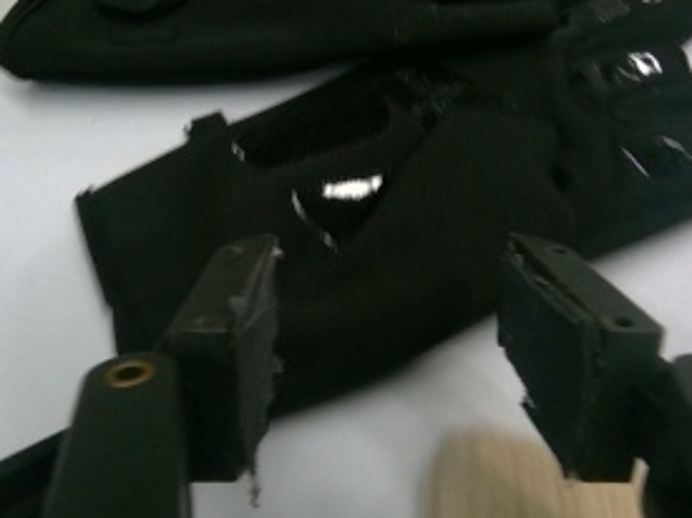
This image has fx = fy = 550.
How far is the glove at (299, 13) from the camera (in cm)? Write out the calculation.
True size: about 18.0 cm
Endpoints: (8, 13), (557, 13)
Size in the image = 557 - 8 = 549 px
Distance = focal length * true size / size in the image = 550 * 18.0 / 549 = 18.0 cm
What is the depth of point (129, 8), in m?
0.18
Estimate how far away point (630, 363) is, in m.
0.07
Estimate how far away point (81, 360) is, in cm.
14.4
